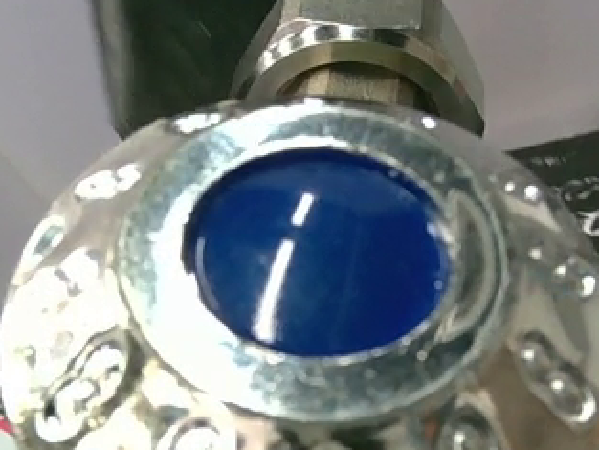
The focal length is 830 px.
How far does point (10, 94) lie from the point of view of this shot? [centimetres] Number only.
92.2

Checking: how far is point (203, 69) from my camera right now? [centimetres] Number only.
15.0

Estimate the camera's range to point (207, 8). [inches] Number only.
6.2

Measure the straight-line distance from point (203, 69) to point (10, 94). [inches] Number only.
32.8

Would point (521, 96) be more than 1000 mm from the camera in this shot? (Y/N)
N

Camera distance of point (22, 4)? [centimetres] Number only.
83.9

